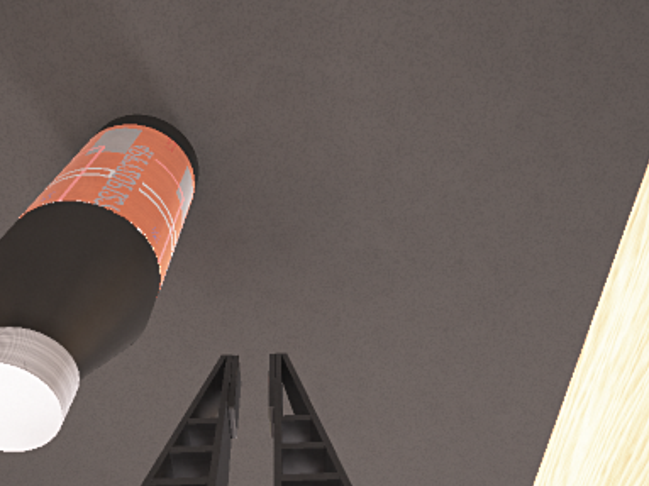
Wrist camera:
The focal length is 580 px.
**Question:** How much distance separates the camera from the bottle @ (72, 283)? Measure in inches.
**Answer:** The camera is separated from the bottle @ (72, 283) by 6.3 in.

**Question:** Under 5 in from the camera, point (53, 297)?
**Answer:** no

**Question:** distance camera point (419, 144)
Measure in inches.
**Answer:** The distance between the lens and point (419, 144) is 10.9 in.

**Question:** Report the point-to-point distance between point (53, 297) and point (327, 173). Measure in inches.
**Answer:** Measured in 3D, the distance from point (53, 297) to point (327, 173) is 6.1 in.

